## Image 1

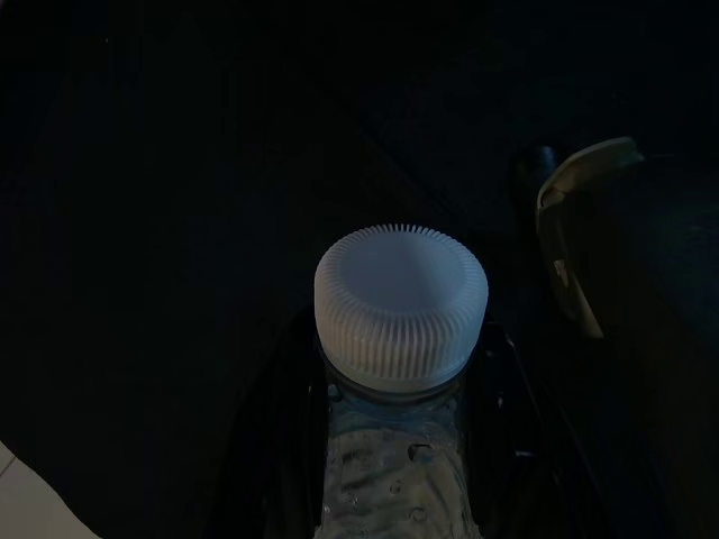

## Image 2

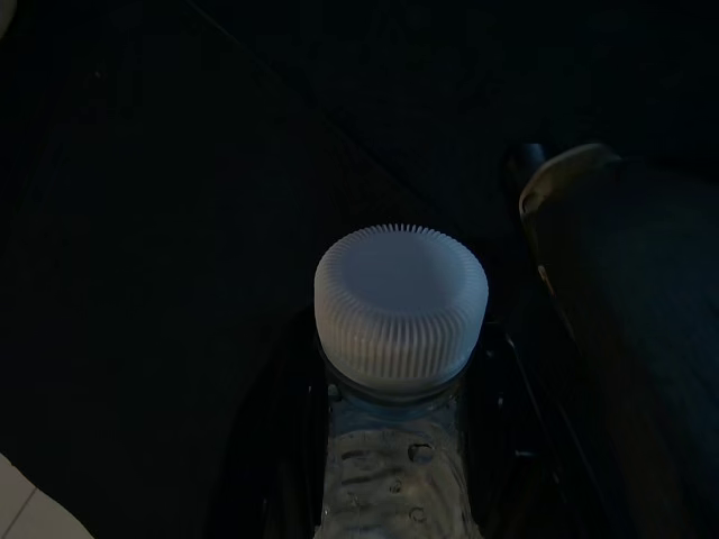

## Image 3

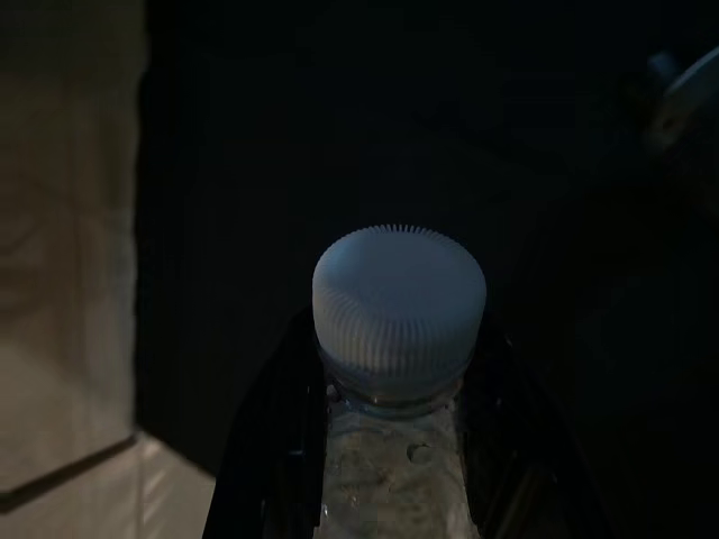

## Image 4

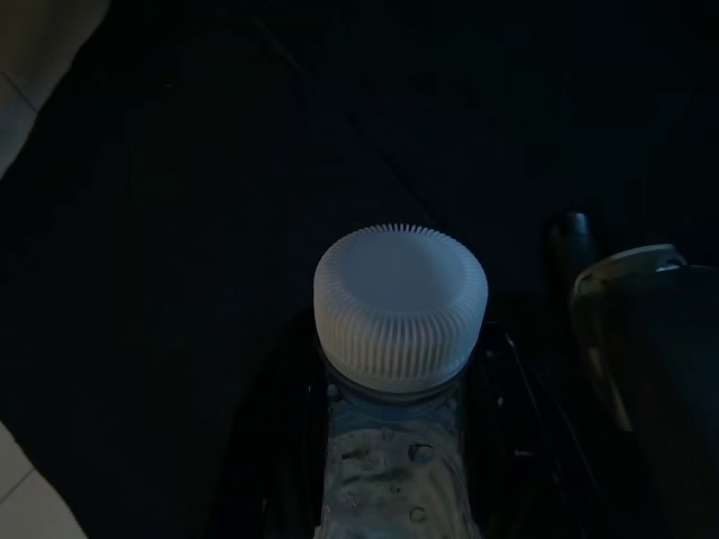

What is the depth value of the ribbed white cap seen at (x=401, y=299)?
6.9 centimeters
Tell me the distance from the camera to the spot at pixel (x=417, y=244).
7.7 centimeters
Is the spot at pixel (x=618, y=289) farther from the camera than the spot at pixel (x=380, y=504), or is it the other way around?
the spot at pixel (x=618, y=289)
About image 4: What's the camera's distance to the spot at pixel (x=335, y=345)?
7.1 centimeters
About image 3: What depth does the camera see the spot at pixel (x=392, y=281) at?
7.2 centimeters
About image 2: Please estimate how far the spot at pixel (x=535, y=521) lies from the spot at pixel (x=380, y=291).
4.0 centimeters
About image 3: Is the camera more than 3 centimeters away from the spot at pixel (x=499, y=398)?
yes
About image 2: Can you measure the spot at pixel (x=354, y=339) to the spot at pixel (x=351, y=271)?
1.2 centimeters
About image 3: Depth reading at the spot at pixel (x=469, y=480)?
7.8 centimeters
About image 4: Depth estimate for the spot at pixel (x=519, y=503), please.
6.7 centimeters
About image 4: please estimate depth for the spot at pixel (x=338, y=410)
7.9 centimeters
